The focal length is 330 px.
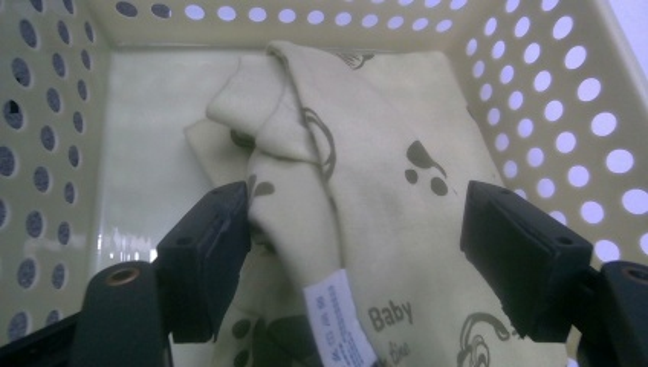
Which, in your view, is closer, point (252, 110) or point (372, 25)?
point (252, 110)

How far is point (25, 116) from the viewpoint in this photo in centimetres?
10.3

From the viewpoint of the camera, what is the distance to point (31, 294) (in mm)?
101

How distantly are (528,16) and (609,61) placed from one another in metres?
0.05

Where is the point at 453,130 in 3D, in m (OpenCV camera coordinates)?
(0.072, -0.030, 0.185)

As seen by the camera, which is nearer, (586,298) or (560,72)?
(586,298)

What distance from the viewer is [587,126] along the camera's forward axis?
0.13 metres

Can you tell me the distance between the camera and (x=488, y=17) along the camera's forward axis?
0.17m

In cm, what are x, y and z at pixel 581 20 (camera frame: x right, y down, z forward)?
(10.2, -6.4, 13.0)

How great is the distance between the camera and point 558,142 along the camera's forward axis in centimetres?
14.1

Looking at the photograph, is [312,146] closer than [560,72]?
Yes

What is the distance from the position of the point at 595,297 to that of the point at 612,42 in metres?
0.11

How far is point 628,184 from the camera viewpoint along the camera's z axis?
117 millimetres

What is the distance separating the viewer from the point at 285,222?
86 mm

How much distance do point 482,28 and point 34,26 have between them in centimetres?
19.9

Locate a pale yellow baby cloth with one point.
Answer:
(366, 153)

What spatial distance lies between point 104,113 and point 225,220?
117 millimetres

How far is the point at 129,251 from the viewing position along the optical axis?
0.14 meters
